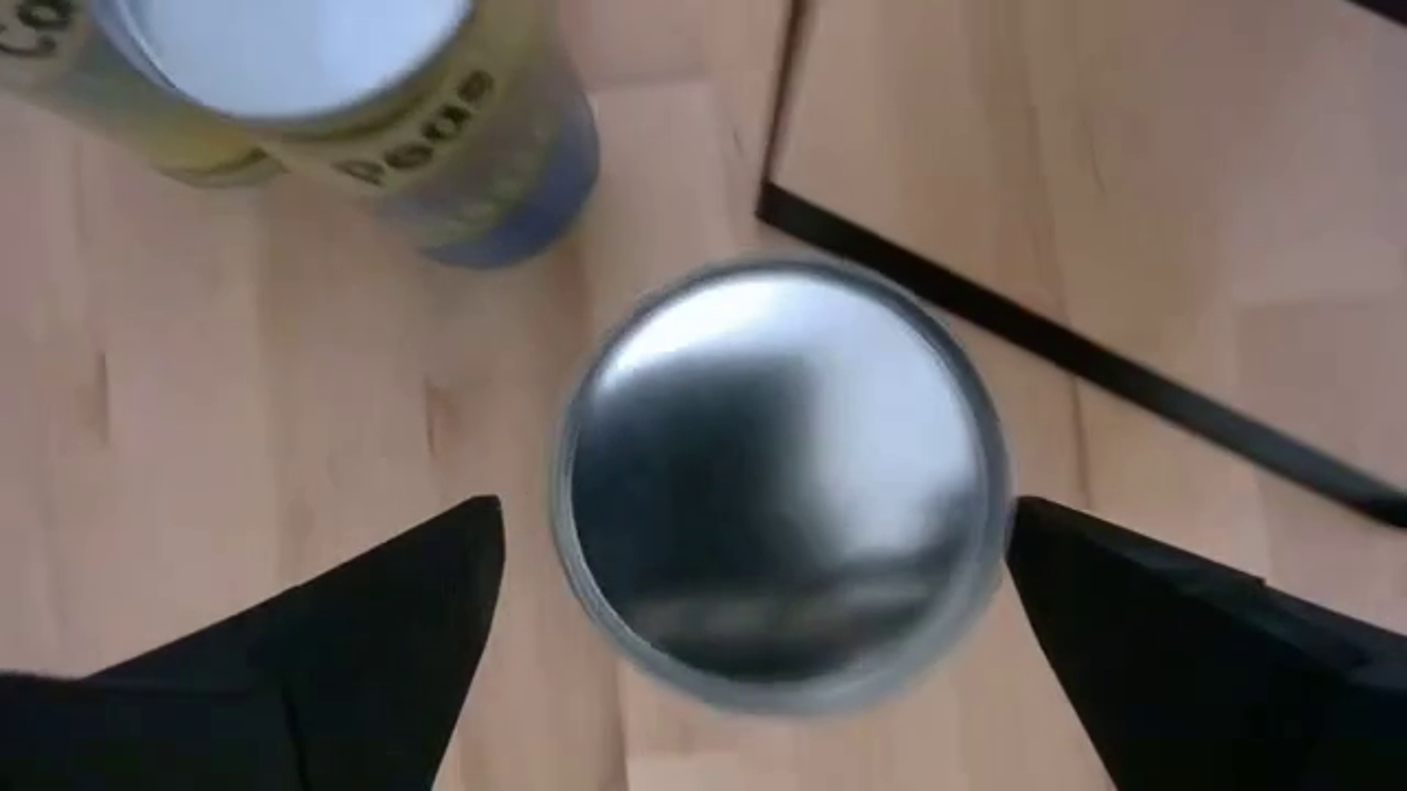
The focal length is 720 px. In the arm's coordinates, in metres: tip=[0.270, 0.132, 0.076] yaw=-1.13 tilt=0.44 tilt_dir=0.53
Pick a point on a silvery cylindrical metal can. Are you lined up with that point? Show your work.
Silvery cylindrical metal can: at (67, 69)
Going straight down, the gripper lands at: (768, 522)
Error right in the image ≈ -0.143 m
Error up in the image ≈ 0.089 m
Image right, in the arm's axes = (cos(yaw), sin(yaw)) = (cos(-1.13), sin(-1.13)) = (0.427, -0.904)
Image up, in the arm's axes = (-sin(yaw), cos(yaw)) = (0.904, 0.427)
Move = error right × image right + error up × image up = -0.143 × (0.427, -0.904) + 0.089 × (0.904, 0.427) = (0.019, 0.167) m
New position = tip + move = (0.270, 0.132) + (0.019, 0.167) = (0.289, 0.299) m
Distance to move = √(0.019² + 0.167²) = 0.168 m
Lined up (within 0.02 m)? 0.168 ≥ 0.02, so no
